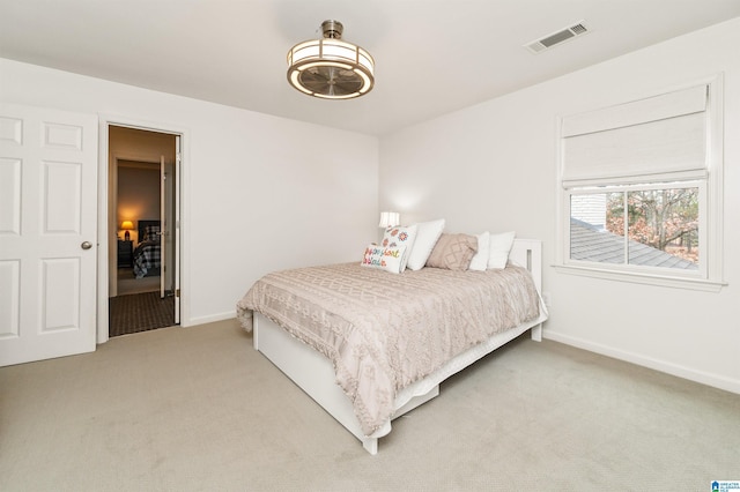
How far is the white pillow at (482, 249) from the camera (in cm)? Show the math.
Edge pixels: (487, 231), (477, 270)
Real size ≈ 38.0 cm
Size in pixels = √((487 - 477)² + (270 - 231)²) = 40 px
Focal length ≈ 340 px
Depth = focal length × real size / size in pixels = 340 × 38.0 / 40 = 323.0 cm
